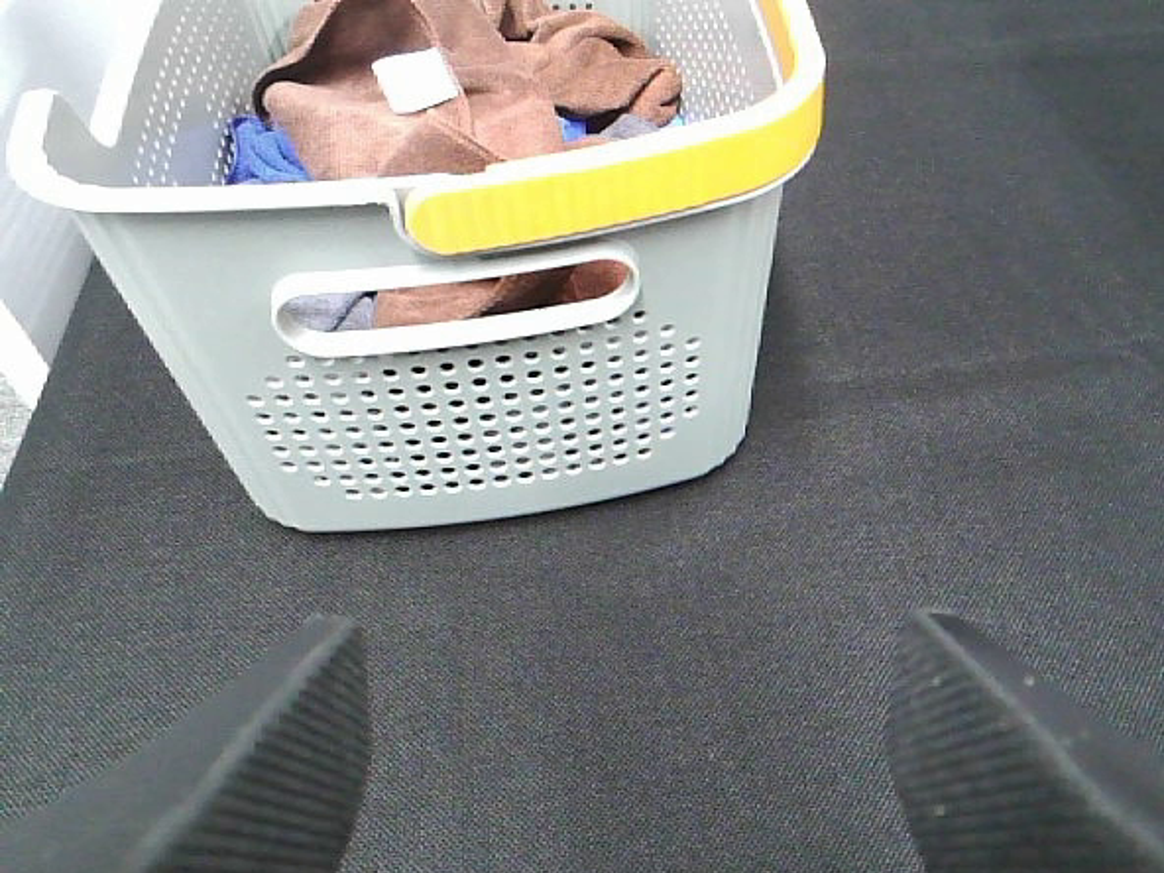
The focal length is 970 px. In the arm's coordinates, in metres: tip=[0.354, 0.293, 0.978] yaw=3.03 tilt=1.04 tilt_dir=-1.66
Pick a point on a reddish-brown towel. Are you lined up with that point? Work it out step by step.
Reddish-brown towel: at (474, 101)
Where the gripper would land if lowered straight down: below the picture
Offset right in the picture ≈ -0.079 m
Offset up in the picture ≈ 0.391 m
Picture right, in the arm's axes = (cos(yaw), sin(yaw)) = (cos(3.03), sin(3.03)) = (-0.994, 0.111)
Picture up, in the arm's axes = (-sin(yaw), cos(yaw)) = (-0.111, -0.994)
Move = offset right · picture right + offset up · picture up = -0.079 · (-0.994, 0.111) + 0.391 · (-0.111, -0.994) = (0.035, -0.397) m
Target = tip + move = (0.354, 0.293) + (0.035, -0.397) = (0.389, -0.104) m
Length of the move = √(0.035² + (-0.397)²) = 0.399 m
Lined up (within 0.02 m)? 0.399 ≥ 0.02, so no
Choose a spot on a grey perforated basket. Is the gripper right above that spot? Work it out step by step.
Grey perforated basket: at (494, 394)
Where the gripper would land if lowered straight down: below the picture
Offset right in the picture ≈ -0.052 m
Offset up in the picture ≈ 0.186 m
Picture right, in the arm's axes = (cos(yaw), sin(yaw)) = (cos(3.03), sin(3.03)) = (-0.994, 0.111)
Picture up, in the arm's axes = (-sin(yaw), cos(yaw)) = (-0.111, -0.994)
Move = offset right · picture right + offset up · picture up = -0.052 · (-0.994, 0.111) + 0.186 · (-0.111, -0.994) = (0.031, -0.191) m
Target = tip + move = (0.354, 0.293) + (0.031, -0.191) = (0.385, 0.102) m
Length of the move = √(0.031² + (-0.191)²) = 0.193 m
Lined up (within 0.02 m)? 0.193 ≥ 0.02, so no
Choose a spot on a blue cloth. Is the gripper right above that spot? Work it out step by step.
Blue cloth: at (266, 148)
Where the gripper would land if lowered straight down: below the picture
Offset right in the picture ≈ -0.182 m
Offset up in the picture ≈ 0.364 m
Picture right, in the arm's axes = (cos(yaw), sin(yaw)) = (cos(3.03), sin(3.03)) = (-0.994, 0.111)
Picture up, in the arm's axes = (-sin(yaw), cos(yaw)) = (-0.111, -0.994)
Move = offset right · picture right + offset up · picture up = -0.182 · (-0.994, 0.111) + 0.364 · (-0.111, -0.994) = (0.141, -0.382) m
Target = tip + move = (0.354, 0.293) + (0.141, -0.382) = (0.495, -0.089) m
Length of the move = √(0.141² + (-0.382)²) = 0.407 m
Lined up (within 0.02 m)? 0.407 ≥ 0.02, so no
